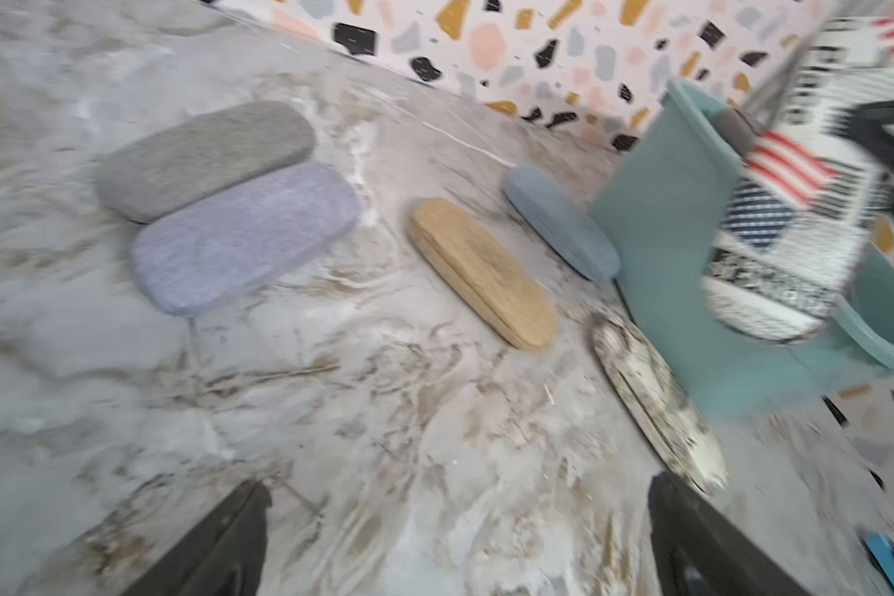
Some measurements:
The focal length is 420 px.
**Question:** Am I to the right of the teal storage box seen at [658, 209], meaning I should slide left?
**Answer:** no

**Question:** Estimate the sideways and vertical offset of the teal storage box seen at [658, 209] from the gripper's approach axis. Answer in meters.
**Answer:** 0.215 meters to the right, 0.072 meters down

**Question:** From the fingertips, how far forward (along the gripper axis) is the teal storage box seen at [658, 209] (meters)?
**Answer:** 0.360 meters

